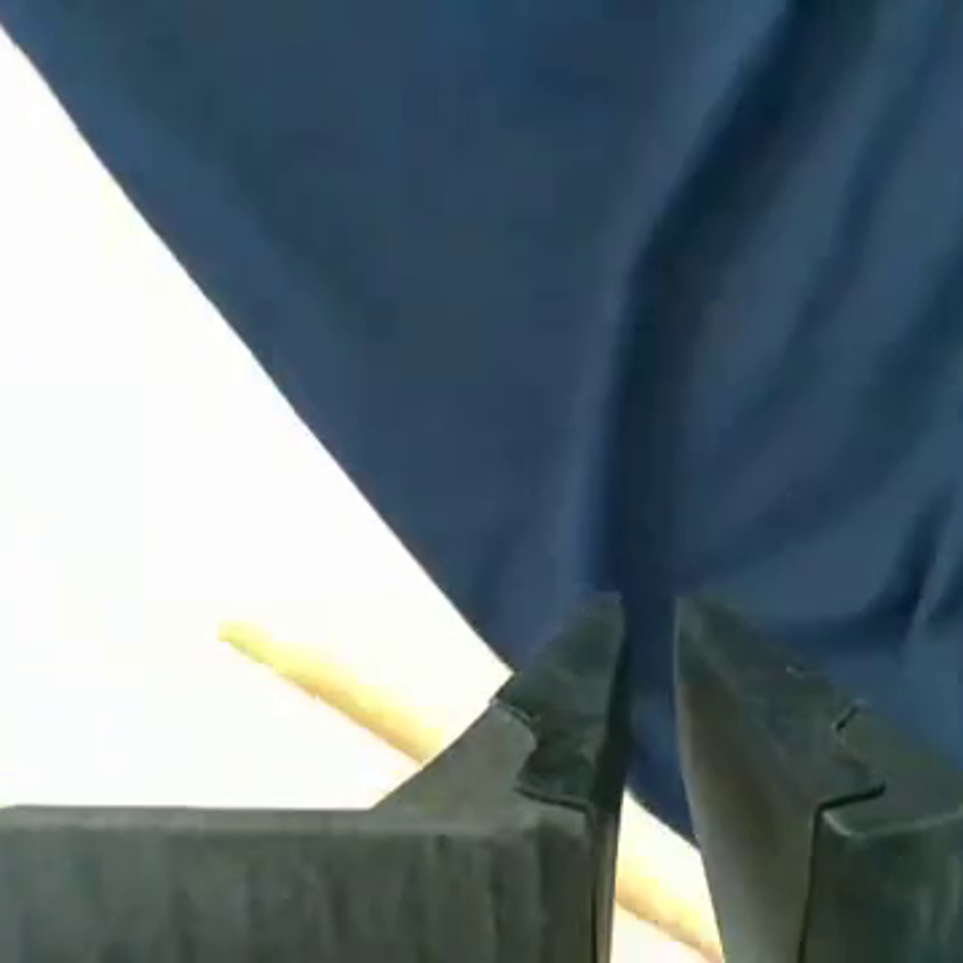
lateral correction for the garment near (868, 316) (millimetres): 41 to the right
the garment near (868, 316) z distance from camera (millimetres): 154
vertical aim offset for the garment near (868, 316), gripper frame (millimetres): 32 up
